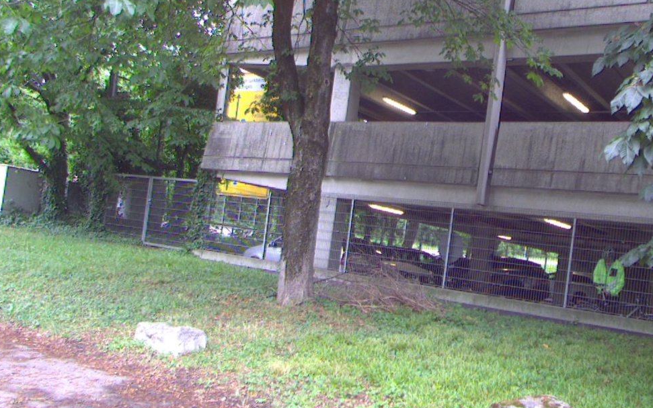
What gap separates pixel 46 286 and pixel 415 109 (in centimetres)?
1310

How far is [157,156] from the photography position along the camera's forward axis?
2452 centimetres

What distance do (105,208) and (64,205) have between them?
5.38 ft

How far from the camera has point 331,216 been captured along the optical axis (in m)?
14.9

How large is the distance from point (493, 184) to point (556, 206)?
128 cm

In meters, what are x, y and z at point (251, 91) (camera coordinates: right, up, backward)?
(-3.21, 4.85, -31.46)

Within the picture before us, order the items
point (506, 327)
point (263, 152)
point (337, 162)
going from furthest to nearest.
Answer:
point (263, 152)
point (337, 162)
point (506, 327)

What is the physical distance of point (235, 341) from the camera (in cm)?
727

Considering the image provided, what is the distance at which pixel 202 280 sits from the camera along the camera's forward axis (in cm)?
1185

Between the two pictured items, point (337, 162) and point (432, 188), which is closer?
point (432, 188)

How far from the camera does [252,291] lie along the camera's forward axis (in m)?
10.7

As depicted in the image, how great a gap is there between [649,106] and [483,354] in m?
3.65

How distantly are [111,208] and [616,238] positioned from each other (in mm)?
16686

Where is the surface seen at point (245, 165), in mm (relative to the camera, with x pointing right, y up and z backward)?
(-1891, 877, -16689)

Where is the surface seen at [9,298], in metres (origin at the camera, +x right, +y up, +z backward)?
(-3.82, -1.14, -8.84)

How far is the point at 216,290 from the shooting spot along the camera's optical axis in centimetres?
1027

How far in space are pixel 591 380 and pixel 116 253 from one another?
11709 mm

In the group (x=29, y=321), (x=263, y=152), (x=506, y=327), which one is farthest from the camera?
(x=263, y=152)

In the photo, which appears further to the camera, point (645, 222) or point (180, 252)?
point (180, 252)

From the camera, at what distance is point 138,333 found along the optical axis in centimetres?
743

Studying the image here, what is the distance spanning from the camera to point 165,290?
10.2m

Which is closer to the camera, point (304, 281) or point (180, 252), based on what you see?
point (304, 281)

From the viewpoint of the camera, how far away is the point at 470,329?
8.16 meters
